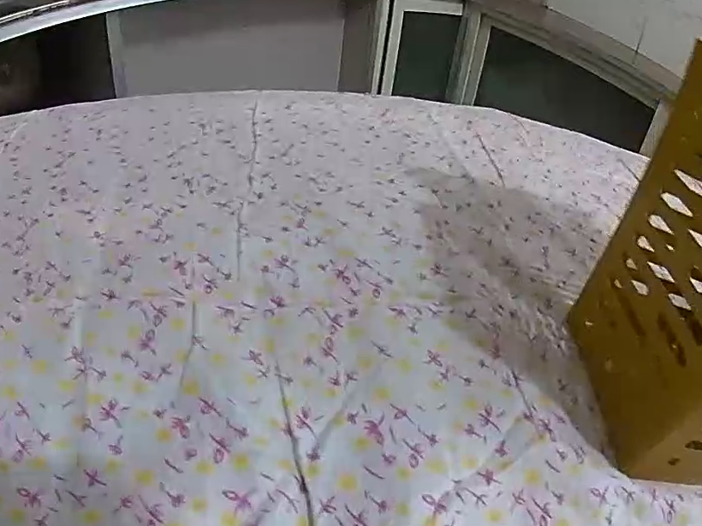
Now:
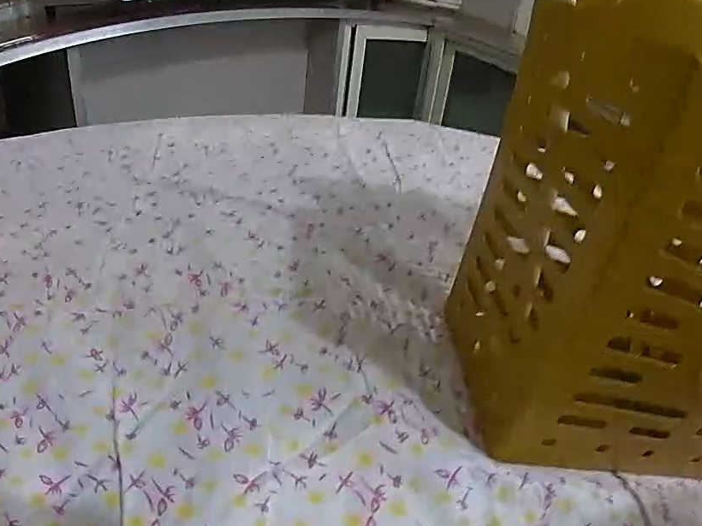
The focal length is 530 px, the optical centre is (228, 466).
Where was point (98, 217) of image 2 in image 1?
[215, 197]
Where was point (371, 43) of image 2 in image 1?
[409, 15]
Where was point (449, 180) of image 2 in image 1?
[543, 178]
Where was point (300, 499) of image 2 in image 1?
[482, 518]
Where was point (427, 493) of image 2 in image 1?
[584, 510]
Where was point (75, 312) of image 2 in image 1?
[221, 306]
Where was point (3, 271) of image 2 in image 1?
[121, 253]
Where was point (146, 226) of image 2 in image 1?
[273, 211]
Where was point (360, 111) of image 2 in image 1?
[398, 86]
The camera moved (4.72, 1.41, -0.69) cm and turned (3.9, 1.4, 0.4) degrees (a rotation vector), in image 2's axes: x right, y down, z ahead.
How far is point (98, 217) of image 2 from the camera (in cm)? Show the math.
Same point in image 1: (215, 197)
Lens distortion: too large to triangulate
Estimated depth ~ 21.4 cm
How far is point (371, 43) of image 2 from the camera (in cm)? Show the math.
Same point in image 1: (409, 15)
Lens distortion: too large to triangulate
Estimated depth ~ 86.7 cm
